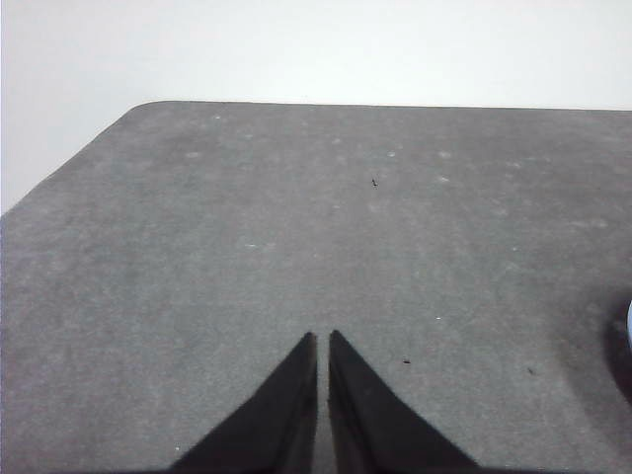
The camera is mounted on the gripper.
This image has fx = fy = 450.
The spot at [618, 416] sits 24 centimetres from the camera.
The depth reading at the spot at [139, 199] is 44 centimetres.
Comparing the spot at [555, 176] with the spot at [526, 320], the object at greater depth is the spot at [555, 176].
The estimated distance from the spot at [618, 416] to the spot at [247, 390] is 20 centimetres.
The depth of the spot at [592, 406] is 25 centimetres.
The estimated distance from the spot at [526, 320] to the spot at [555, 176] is 26 centimetres.
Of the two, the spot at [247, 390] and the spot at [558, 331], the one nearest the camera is the spot at [247, 390].
